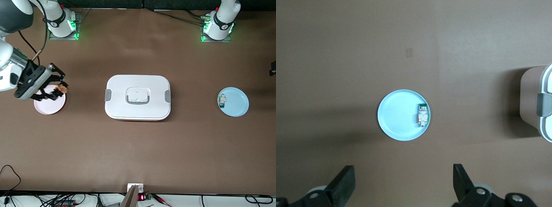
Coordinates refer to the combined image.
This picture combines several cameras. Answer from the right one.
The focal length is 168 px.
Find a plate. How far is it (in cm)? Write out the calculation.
Location: (398, 118)
Edge pixels: (403, 89), (403, 141)
Size in the image = 141 - 89 = 52 px
Real size ≈ 18.4 cm
Distance from the camera = focal length × real size / size in the image = 168 × 18.4 / 52 = 59.4 cm
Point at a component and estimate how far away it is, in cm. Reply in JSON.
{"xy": [423, 116], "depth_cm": 56.9}
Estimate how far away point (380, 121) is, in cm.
59.3
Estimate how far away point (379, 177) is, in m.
0.644
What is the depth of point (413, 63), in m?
0.570
